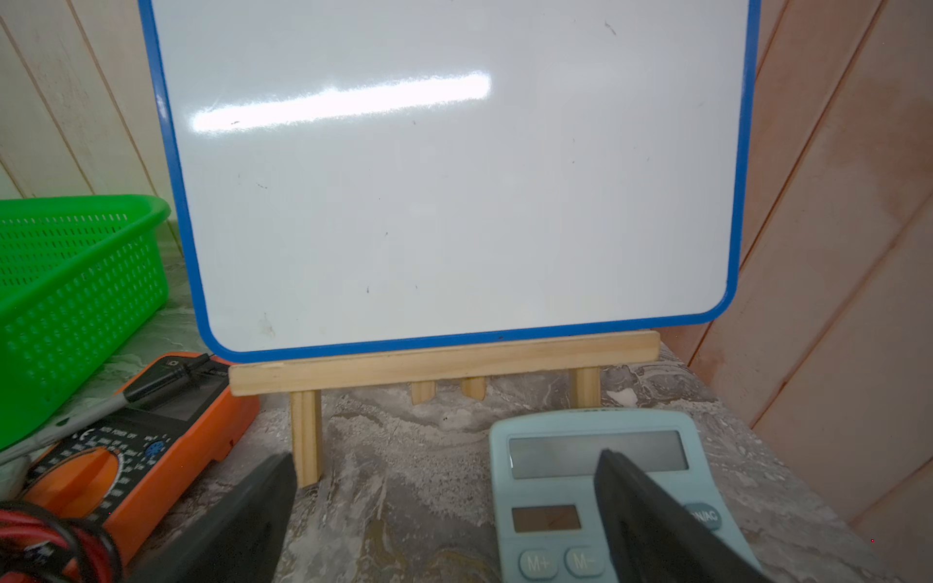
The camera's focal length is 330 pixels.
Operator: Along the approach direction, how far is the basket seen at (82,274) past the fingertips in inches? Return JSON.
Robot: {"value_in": 6.5}
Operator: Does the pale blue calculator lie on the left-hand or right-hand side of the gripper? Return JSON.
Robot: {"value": "right"}
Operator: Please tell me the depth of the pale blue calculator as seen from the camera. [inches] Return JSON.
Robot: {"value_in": 7.3}
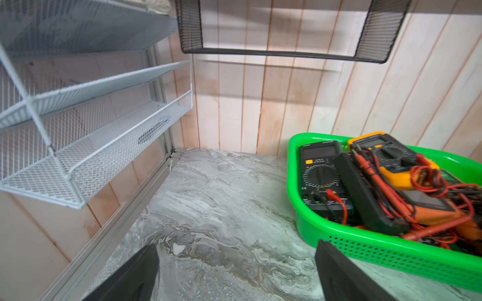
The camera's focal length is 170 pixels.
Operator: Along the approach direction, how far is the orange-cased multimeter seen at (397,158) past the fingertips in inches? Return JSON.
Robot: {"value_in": 6.8}
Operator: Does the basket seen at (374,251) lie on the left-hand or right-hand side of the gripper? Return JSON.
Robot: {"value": "right"}
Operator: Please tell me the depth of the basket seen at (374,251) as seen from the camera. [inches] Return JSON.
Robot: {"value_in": 9.3}
